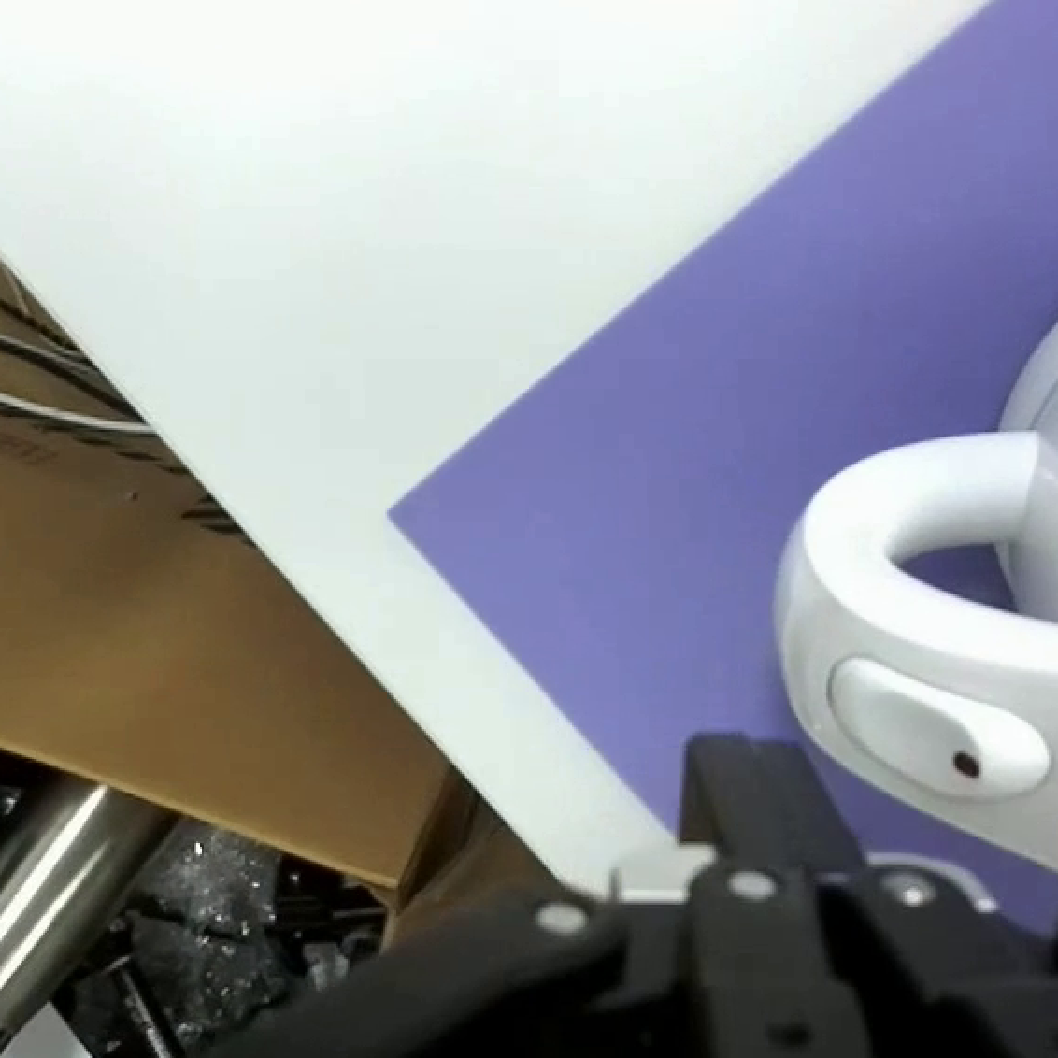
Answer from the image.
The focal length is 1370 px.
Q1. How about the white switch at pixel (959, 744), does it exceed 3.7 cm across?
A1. no

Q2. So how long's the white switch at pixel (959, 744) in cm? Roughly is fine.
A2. ~4 cm

